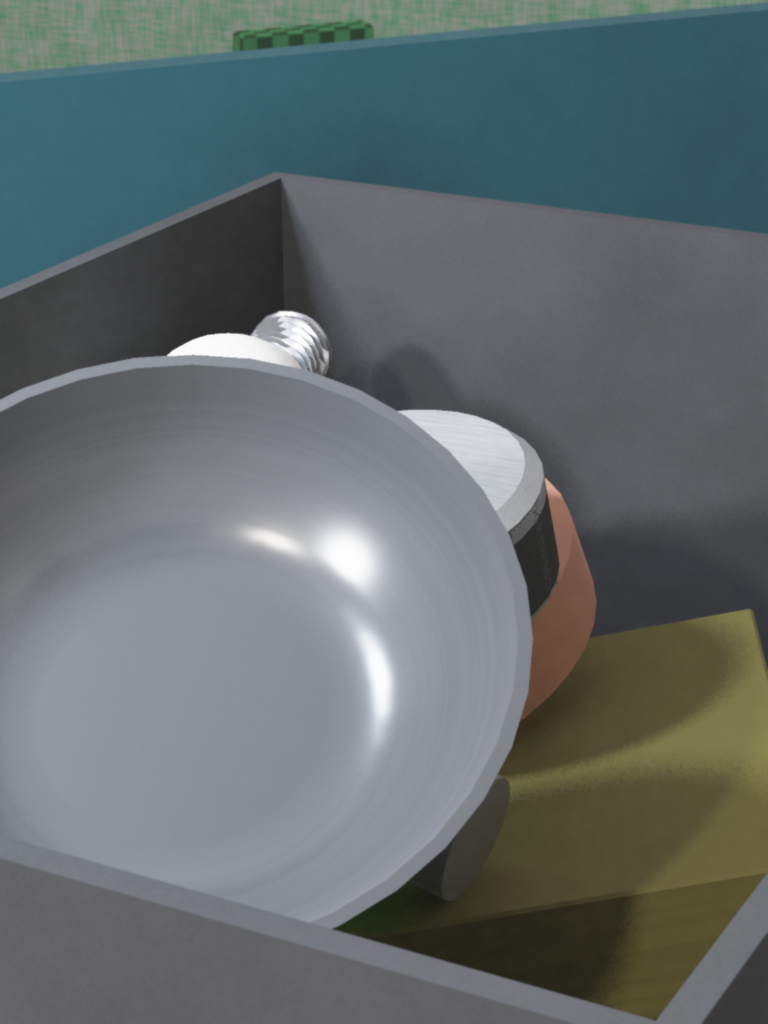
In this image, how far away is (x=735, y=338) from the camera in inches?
28.34

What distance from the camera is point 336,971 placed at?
35.0 centimetres

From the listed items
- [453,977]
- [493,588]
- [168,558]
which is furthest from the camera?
[168,558]

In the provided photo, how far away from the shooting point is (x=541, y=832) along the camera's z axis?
563 millimetres

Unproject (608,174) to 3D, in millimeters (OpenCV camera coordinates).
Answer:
(120, -181, 1289)

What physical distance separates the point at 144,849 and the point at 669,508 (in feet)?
0.97

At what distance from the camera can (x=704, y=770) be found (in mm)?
576

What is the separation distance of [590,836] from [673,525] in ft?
0.70

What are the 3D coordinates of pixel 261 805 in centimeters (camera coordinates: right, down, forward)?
(-2.6, 6.1, 50.3)

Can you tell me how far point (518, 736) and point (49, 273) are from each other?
188 millimetres

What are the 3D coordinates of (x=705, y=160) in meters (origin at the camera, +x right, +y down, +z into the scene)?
(0.175, -0.191, 1.312)

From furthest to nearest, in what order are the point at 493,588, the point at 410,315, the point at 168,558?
the point at 410,315, the point at 168,558, the point at 493,588

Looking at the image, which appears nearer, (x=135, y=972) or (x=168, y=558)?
(x=135, y=972)

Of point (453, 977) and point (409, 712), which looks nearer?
point (453, 977)

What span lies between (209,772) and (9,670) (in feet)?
0.17

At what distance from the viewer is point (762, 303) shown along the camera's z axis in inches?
28.03

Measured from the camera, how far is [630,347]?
738 millimetres

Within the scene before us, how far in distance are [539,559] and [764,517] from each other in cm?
16.1

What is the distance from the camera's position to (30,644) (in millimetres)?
528

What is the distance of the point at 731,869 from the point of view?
1.718 feet

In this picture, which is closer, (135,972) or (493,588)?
(135,972)

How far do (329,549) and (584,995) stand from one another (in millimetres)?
114

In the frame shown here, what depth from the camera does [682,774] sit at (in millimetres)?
577
